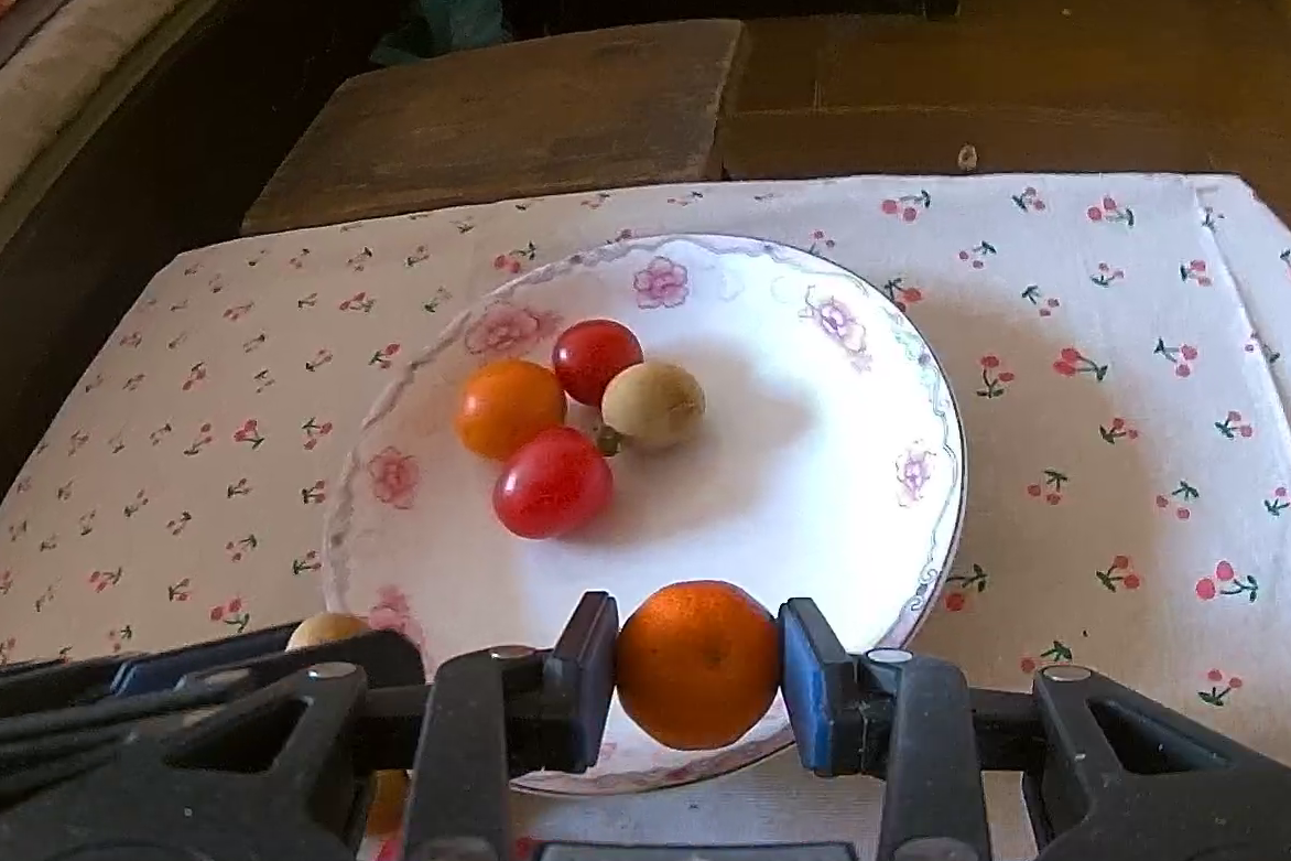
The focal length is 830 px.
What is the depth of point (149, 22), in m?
0.42
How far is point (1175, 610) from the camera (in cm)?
19.5
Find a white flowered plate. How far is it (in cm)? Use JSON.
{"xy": [823, 482], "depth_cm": 23.9}
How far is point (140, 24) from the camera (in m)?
0.41
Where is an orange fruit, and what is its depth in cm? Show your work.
Location: (700, 660)
Opposite edges: (697, 581), (697, 749)
Size in the image = 749 - 581 = 168 px
True size ≈ 2.8 cm
Distance from the camera = focal length · true size / size in the image = 830 · 2.8 / 168 = 13.8 cm
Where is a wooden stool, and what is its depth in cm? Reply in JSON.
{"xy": [620, 103], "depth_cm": 40.0}
